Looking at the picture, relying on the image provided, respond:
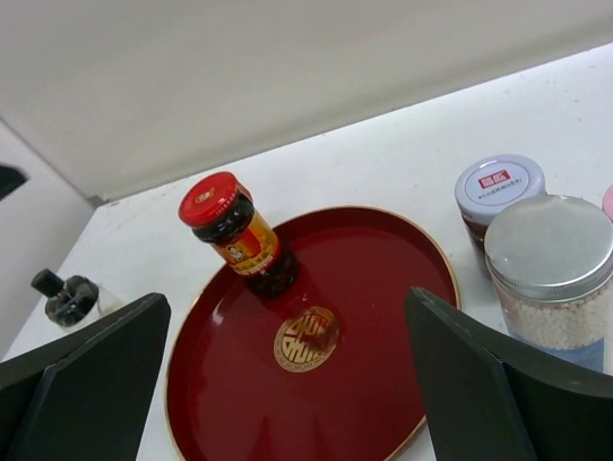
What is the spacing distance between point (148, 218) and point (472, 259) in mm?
550

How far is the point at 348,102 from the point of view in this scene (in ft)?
2.190

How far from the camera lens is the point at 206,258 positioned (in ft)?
1.963

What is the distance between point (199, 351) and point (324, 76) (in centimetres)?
41.2

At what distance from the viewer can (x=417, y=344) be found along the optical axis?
13.3 cm

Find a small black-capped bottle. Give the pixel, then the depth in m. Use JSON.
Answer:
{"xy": [67, 296], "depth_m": 0.480}

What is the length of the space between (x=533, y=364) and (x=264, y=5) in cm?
59.1

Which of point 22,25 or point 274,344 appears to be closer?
point 274,344

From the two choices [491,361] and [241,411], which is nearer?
[491,361]

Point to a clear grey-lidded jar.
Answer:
(553, 266)

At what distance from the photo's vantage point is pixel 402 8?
0.551 metres

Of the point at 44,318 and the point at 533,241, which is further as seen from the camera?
the point at 44,318

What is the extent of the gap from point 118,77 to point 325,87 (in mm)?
329

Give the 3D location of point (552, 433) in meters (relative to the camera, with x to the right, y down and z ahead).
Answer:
(0.034, 0.028, 0.061)

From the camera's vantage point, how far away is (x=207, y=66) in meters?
0.657

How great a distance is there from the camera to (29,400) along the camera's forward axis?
72mm

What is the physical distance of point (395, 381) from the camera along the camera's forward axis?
1.169 feet

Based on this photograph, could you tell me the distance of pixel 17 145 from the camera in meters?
0.836

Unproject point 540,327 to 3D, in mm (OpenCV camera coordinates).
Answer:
(120, 50, 227)

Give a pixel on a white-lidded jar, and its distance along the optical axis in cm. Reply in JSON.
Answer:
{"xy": [499, 188], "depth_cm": 32.1}
